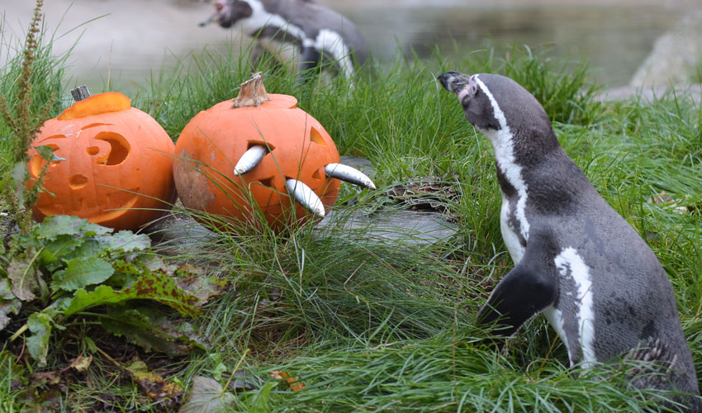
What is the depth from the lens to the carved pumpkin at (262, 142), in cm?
383.9
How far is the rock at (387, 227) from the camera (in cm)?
393.8
